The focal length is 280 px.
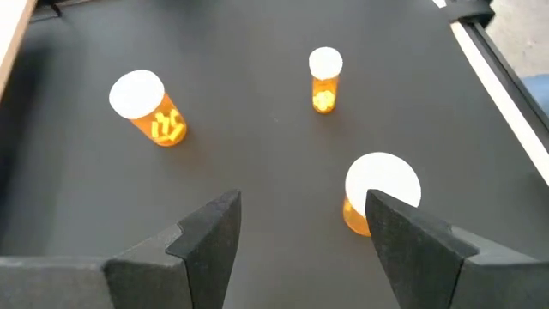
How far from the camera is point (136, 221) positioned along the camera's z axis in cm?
25.7

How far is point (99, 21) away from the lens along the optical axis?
390 millimetres

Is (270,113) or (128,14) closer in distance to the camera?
(270,113)

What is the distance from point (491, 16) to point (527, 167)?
187mm

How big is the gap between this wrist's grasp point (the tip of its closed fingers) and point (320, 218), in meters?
0.136

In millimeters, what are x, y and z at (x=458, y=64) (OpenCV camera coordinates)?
(190, -97, 288)

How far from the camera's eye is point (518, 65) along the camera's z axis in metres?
1.234

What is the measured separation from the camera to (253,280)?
0.734ft

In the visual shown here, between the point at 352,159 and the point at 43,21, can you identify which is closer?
the point at 352,159

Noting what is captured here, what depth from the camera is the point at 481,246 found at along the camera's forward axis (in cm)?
6.3

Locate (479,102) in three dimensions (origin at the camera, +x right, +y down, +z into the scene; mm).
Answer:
(196, -53, 267)

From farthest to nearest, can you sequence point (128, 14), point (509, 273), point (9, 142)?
point (128, 14) → point (9, 142) → point (509, 273)

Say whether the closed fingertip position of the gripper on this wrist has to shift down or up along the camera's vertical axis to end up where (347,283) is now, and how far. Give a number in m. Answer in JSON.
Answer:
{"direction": "down", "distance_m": 0.079}

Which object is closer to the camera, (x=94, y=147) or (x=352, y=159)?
(x=352, y=159)

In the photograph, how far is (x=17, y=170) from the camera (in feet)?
0.976

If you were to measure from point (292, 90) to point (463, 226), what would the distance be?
0.201m

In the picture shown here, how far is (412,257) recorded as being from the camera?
0.075 m

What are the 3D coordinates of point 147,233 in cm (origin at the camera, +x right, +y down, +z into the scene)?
(-11.8, 6.9, 25.1)

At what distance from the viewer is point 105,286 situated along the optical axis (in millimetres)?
36

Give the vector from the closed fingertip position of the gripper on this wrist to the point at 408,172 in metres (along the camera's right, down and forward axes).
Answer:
(0.074, -0.009, 0.068)

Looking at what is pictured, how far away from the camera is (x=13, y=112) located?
0.335 metres

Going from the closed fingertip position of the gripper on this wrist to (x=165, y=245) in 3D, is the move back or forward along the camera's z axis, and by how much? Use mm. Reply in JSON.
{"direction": "back", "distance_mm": 46}

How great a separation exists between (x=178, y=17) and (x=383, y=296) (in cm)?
40.0

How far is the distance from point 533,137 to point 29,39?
24.31 inches

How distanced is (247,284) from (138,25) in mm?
362

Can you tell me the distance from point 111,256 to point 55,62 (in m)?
0.286

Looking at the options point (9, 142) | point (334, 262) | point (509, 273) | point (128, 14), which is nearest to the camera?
point (509, 273)
